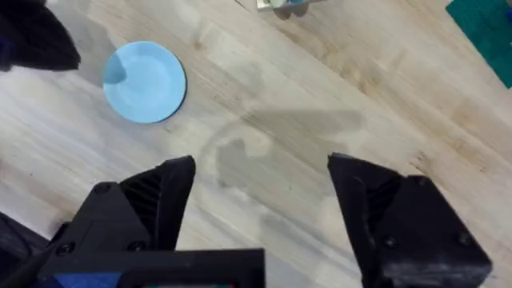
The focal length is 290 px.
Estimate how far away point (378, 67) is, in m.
0.44
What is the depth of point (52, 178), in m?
0.43
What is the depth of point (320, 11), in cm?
42.5
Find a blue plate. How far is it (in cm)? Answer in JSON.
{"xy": [144, 82], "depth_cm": 41.8}
